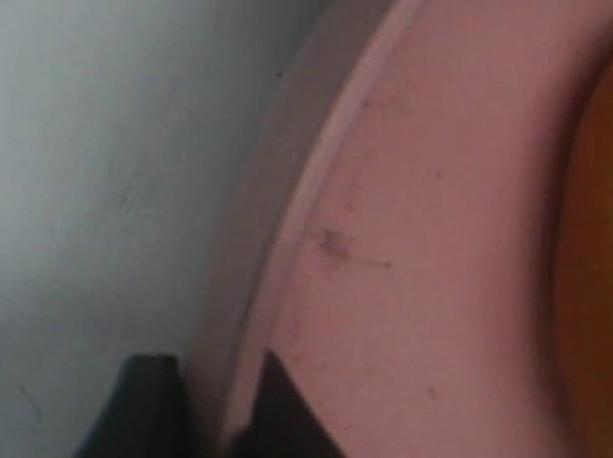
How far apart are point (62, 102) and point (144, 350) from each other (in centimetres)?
6.5

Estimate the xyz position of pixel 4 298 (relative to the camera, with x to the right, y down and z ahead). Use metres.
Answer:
(-0.064, 0.015, 0.198)

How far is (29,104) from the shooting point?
0.623 ft

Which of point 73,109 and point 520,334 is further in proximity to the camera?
point 73,109

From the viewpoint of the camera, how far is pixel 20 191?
194 mm

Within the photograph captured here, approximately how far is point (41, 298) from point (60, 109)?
0.137ft

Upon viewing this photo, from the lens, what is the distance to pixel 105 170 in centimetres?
20.6

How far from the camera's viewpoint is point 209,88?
21.8 centimetres

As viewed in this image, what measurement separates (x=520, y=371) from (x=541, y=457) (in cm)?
1.5

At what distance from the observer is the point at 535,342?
16.5 cm

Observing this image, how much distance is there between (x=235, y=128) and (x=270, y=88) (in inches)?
0.52

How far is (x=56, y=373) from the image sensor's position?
0.212 metres

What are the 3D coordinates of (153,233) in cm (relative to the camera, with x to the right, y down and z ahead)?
(-3.5, 0.1, 21.9)

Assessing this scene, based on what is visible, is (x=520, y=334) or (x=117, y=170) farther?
(x=117, y=170)

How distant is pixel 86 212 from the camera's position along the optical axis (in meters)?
0.206

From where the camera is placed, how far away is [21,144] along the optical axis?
0.628 ft
